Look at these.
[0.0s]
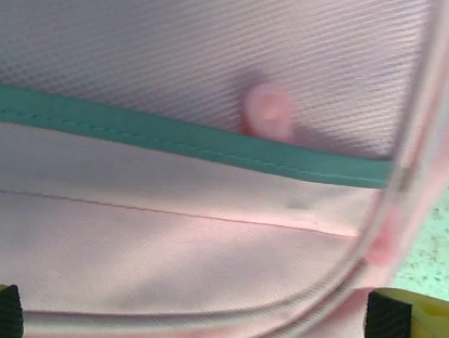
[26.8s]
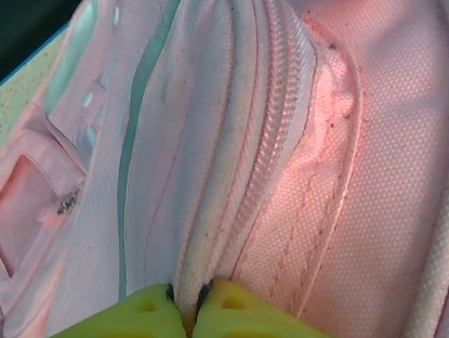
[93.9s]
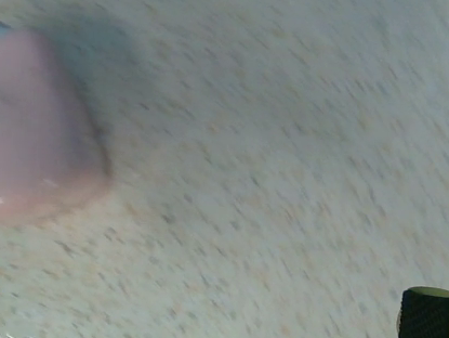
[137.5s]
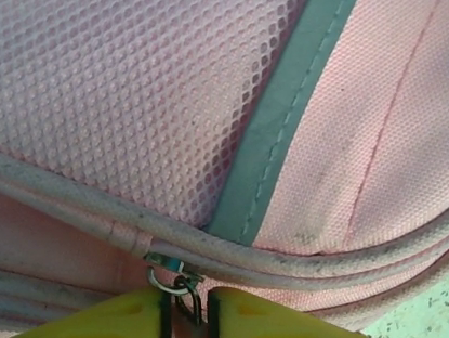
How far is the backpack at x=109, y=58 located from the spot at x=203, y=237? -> 0.038 meters.
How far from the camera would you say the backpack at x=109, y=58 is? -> 0.073 meters.
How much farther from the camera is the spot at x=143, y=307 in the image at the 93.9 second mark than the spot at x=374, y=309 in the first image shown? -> 0.121 meters.
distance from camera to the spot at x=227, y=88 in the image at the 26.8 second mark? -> 0.094 meters.
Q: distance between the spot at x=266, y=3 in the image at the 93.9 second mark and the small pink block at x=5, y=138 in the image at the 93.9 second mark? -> 0.168 meters.
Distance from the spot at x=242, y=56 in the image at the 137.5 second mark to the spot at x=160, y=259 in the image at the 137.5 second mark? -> 0.042 meters.
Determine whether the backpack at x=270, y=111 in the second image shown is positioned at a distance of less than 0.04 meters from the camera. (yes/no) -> No.
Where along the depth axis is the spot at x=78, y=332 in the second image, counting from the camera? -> 0.068 meters.
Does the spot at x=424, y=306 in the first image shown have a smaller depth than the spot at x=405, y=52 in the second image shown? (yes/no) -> Yes.
